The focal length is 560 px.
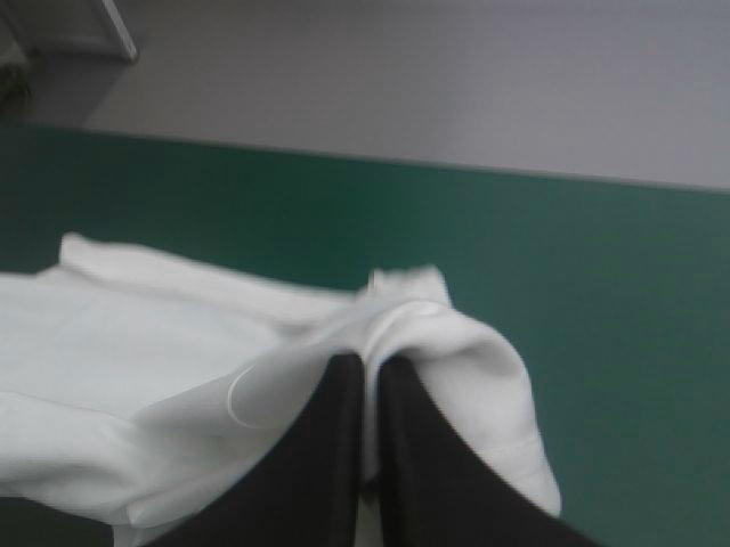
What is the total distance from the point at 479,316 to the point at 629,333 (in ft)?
0.46

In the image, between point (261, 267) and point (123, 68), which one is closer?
point (261, 267)

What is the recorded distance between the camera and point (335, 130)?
1834 mm

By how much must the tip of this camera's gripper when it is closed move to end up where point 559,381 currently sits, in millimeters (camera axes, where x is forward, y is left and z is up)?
(398, -178, -91)

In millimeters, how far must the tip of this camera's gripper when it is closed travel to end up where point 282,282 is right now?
512

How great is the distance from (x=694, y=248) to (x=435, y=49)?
5.197 feet

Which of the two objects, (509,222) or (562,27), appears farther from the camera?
(562,27)

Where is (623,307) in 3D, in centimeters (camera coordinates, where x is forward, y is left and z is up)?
(55.7, -25.4, -5.9)

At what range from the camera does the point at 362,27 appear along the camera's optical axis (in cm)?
216.2

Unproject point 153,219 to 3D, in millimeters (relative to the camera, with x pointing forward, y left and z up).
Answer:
(708, 263, 35)

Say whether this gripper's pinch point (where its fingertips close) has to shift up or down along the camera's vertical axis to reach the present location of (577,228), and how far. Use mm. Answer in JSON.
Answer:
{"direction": "up", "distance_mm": 53}

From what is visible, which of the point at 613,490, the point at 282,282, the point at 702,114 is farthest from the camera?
the point at 702,114

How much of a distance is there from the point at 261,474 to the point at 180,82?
2269mm

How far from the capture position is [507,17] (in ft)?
6.72

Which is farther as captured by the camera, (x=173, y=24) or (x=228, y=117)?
(x=173, y=24)

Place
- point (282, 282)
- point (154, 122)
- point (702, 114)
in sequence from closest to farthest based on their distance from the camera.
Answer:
point (282, 282), point (702, 114), point (154, 122)

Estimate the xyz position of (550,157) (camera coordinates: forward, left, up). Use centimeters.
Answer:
(160.8, -53.0, 25.4)

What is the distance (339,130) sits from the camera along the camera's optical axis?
6.006 ft

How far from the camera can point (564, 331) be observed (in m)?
0.55

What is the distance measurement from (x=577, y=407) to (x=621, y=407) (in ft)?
0.12

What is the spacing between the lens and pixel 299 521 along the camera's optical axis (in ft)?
0.21

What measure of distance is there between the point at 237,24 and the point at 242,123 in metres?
0.63

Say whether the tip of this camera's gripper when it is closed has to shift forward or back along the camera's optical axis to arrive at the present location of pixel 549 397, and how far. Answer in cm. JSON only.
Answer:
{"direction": "forward", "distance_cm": 39.0}

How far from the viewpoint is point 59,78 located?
2307 mm

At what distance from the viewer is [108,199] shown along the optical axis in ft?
2.43

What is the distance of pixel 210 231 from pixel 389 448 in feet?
2.06

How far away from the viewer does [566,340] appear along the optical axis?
1.783 feet
